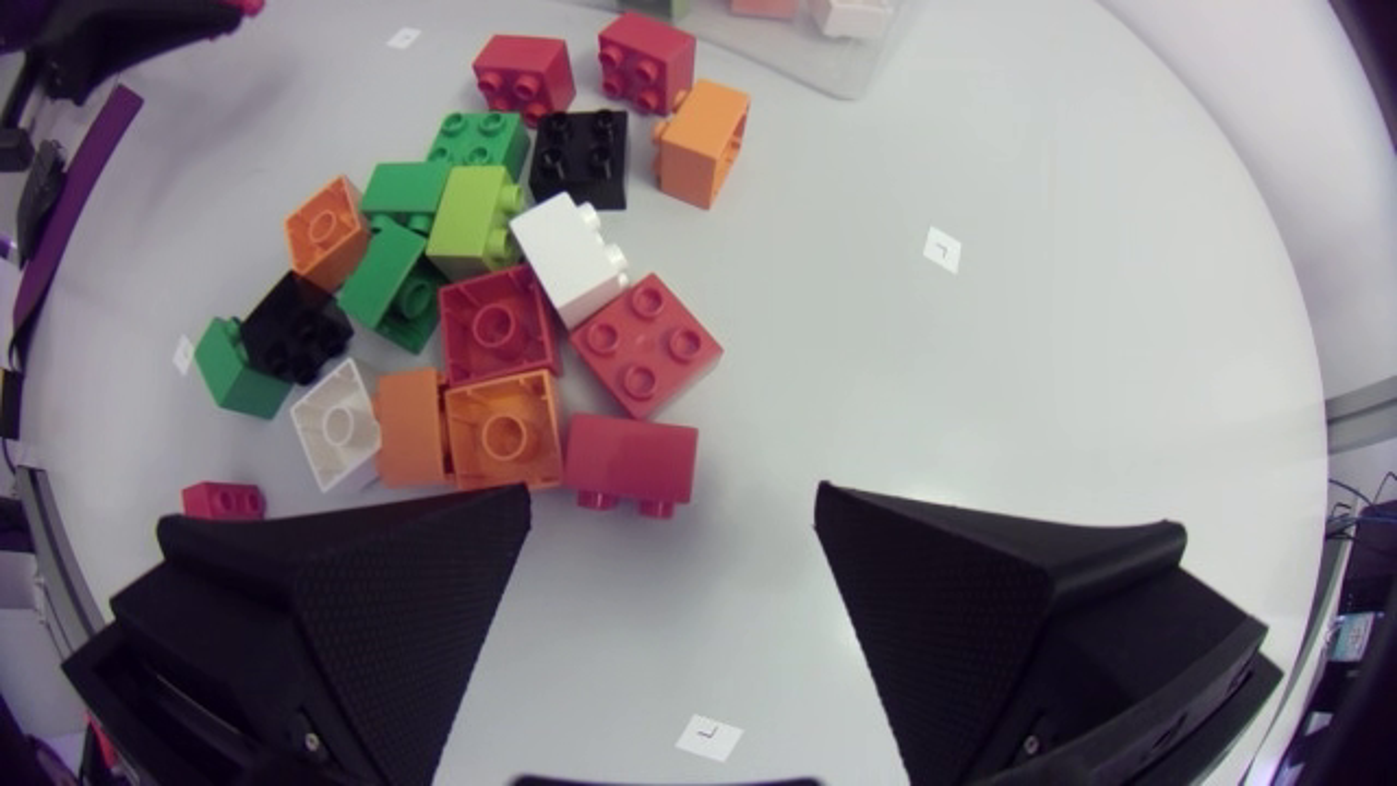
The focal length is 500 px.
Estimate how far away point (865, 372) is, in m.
0.158
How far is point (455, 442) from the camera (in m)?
0.124
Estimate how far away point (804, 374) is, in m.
0.158
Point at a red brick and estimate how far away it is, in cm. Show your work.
Location: (634, 463)
Edges: (564, 457), (692, 474)
Size in pixels = sqrt((692 - 564)^2 + (474 - 457)^2) = 129 px
Actual size ≈ 3.2 cm
Depth = focal length * actual size / size in pixels = 500 * 3.2 / 129 = 12.4 cm
